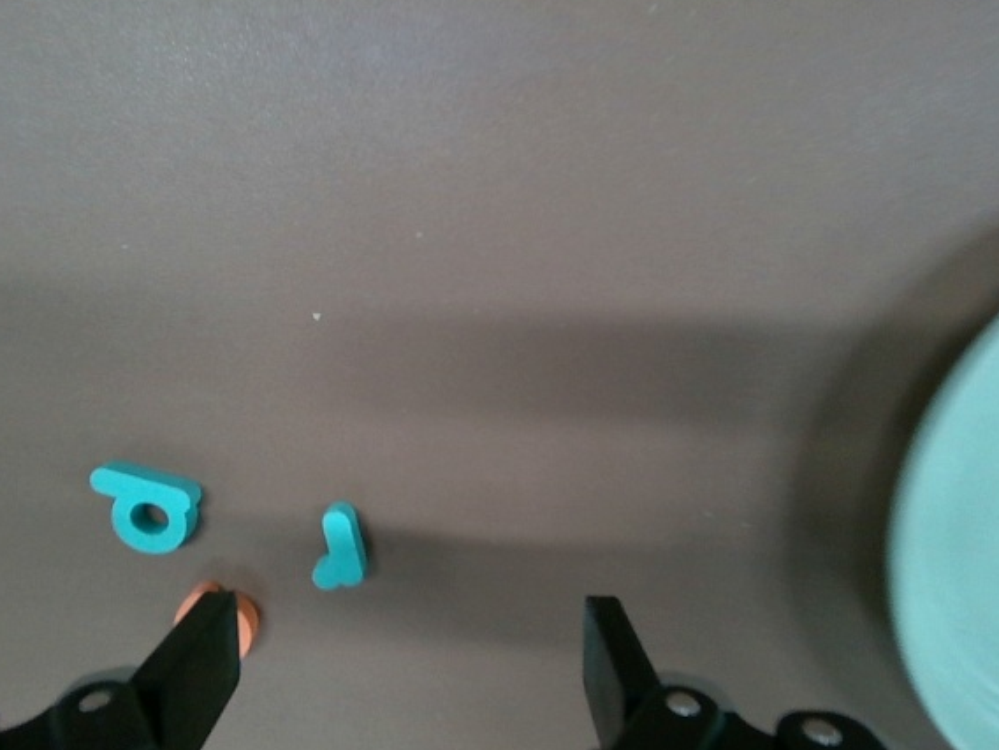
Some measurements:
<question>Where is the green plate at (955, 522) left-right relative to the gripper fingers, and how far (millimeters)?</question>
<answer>Something like 158 mm right.</answer>
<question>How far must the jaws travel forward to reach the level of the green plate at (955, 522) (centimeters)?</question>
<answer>Estimated 3.6 cm.</answer>
